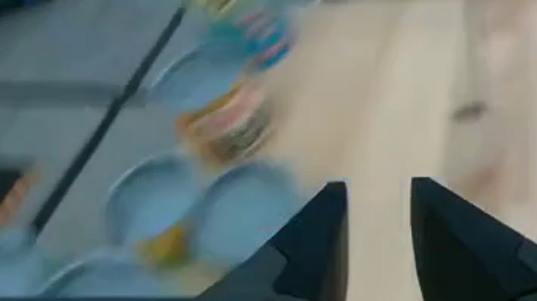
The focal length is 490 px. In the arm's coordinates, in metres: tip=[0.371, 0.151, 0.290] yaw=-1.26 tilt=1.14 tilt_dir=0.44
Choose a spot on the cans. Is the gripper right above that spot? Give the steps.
Cans: pixel (206, 126)
Going straight down, the gripper lands: below the image
Offset right in the image ≈ -0.123 m
Offset up in the image ≈ 0.147 m
Image right, in the arm's axes = (cos(yaw), sin(yaw)) = (cos(-1.26), sin(-1.26)) = (0.306, -0.952)
Image up, in the arm's axes = (-sin(yaw), cos(yaw)) = (0.952, 0.306)
Move = offset right × image right + offset up × image up = -0.123 × (0.306, -0.952) + 0.147 × (0.952, 0.306) = (0.102, 0.162) m
New position = tip + move = (0.371, 0.151) + (0.102, 0.162) = (0.473, 0.313) m
Length of the move = √(0.102² + 0.162²) = 0.191 m
Lined up (within 0.02 m)? 0.191 ≥ 0.02, so no
